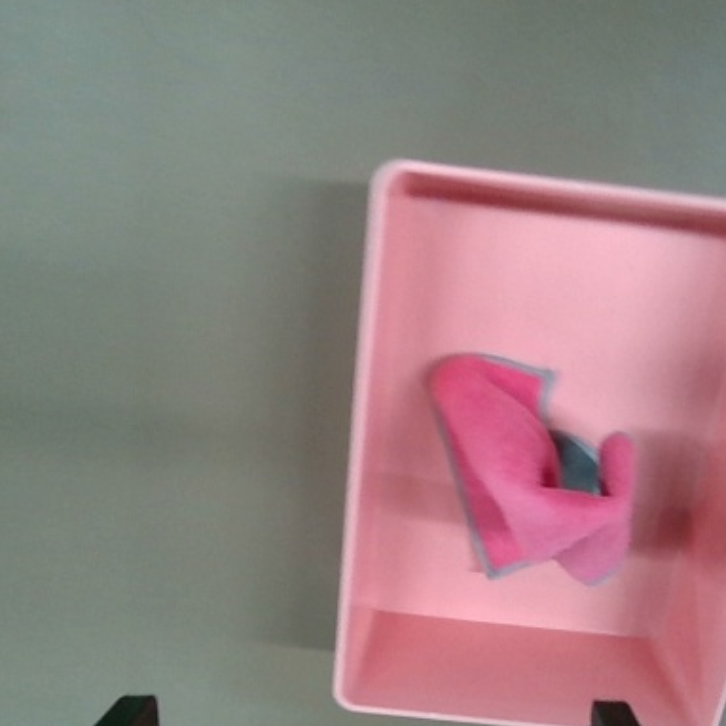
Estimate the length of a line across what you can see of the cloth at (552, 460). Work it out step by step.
Physical span ~ 11.9 cm
Edges: (460, 488), (629, 438)
Apparent span = sqrt((629 - 460)**2 + (488 - 438)**2) = 176 px
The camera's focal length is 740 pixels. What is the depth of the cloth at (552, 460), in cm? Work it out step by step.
Depth = focal length * physical span / apparent span = 740 * 11.9 / 176 = 50.0 cm
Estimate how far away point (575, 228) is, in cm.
45.1
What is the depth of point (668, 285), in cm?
46.3
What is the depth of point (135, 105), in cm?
43.0
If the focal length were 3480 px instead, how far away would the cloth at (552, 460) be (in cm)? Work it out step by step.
Depth = focal length * physical span / apparent span = 3480 * 11.9 / 176 = 235.3 cm
